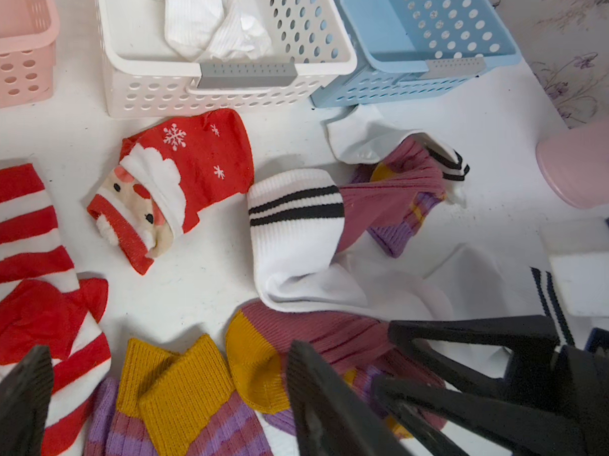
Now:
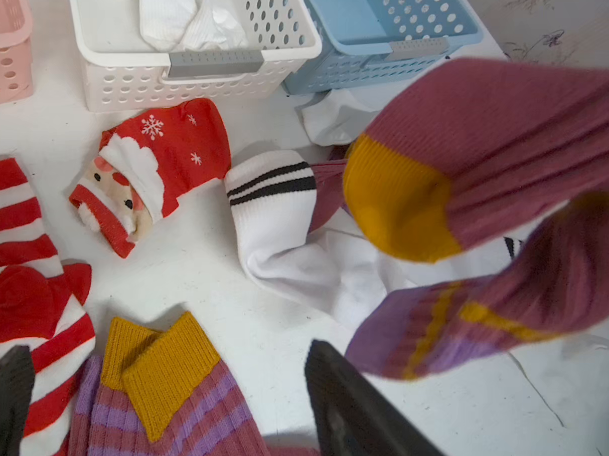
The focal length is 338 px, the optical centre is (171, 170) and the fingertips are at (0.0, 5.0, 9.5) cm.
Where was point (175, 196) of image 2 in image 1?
[196, 210]
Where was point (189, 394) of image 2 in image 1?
[206, 423]
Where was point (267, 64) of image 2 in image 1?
[299, 79]
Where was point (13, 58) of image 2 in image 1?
[36, 60]
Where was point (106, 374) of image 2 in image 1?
[122, 400]
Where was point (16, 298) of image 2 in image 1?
[31, 315]
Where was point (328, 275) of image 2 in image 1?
[354, 298]
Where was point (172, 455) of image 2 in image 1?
out of view
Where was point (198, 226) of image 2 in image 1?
[218, 243]
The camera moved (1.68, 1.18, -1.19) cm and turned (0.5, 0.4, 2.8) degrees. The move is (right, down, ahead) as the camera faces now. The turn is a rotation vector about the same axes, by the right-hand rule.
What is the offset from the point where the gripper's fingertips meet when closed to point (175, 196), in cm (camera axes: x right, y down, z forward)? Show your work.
In image 1: (196, 210)
Lens distortion: small
With the camera's turn undone = (196, 210) rotated by (-0.5, -0.4, -2.8) degrees = (196, 212)
Disparity in x = 196 - 175 = 21 px
Pixels from centre = 196 - 171 = 25 px
Depth = (focal length × move right - pixels from centre × move ahead) / disparity = (338 × 1.68 - 25 × (-1.19)) / 21 = (567.84 - (-29.75)) / 21 = 597.59 / 21 = 28.5 cm
Right of the camera = (x - centre x) × depth / focal length = (175 - 171) × 28.5 / 338 = 0.3 cm
Down from the camera = (y - centre y) × depth / focal length = (196 - 170) × 28.5 / 338 = 2.2 cm
Offset = (right, down, depth) - fingertips = (0.3, 2.2, 28.5) - (0.0, 5.0, 9.5) = (0.3, -2.8, 19.0) cm
Between the fingers? no
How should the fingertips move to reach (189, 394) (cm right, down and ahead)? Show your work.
In image 1: (206, 423)
Lens distortion: small
With the camera's turn undone = (206, 423) rotated by (-0.5, -0.4, -2.8) degrees = (216, 425)
Disparity in y = 425 - 394 = 31 px
Pixels from centre = 425 - 170 = 255 px
Depth = (focal length × move down - pixels from centre × move ahead) / disparity = (338 × 1.18 - 255 × (-1.19)) / 31 = (398.84 - (-303.45)) / 31 = 702.29 / 31 = 22.7 cm
Right of the camera ≈ 1.2 cm
Down from the camera ≈ 14.2 cm
Offset = (right, down, depth) - fingertips = (1.2, 14.2, 22.7) - (0.0, 5.0, 9.5) = (1.2, 9.2, 13.2) cm
Between the fingers? no
